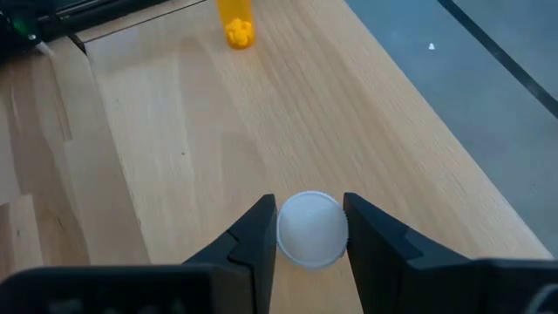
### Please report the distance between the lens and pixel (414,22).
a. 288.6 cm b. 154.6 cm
b

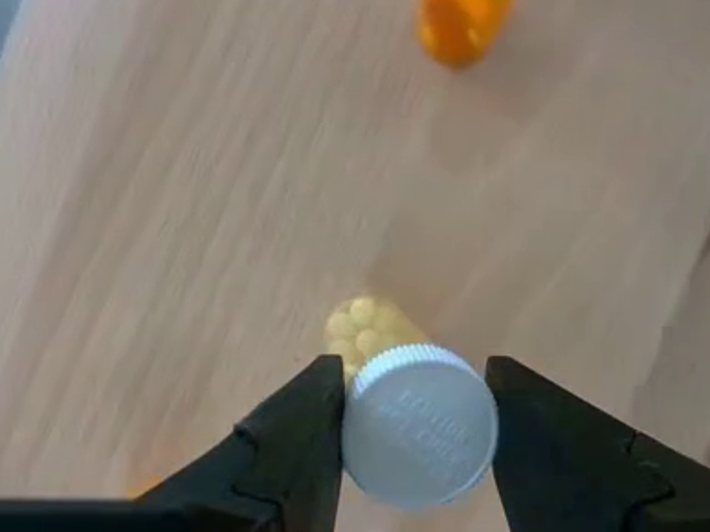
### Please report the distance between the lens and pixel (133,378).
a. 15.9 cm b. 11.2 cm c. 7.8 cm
a

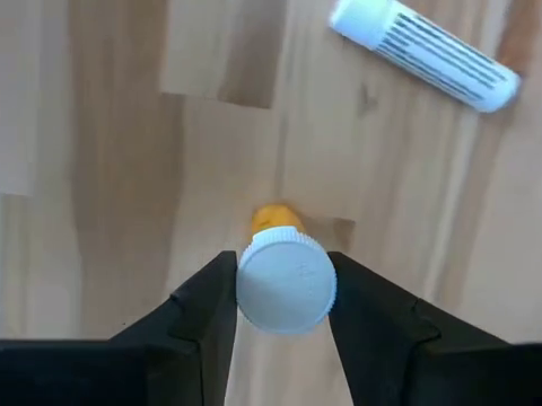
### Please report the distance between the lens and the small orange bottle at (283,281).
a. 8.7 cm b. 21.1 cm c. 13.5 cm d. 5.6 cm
a

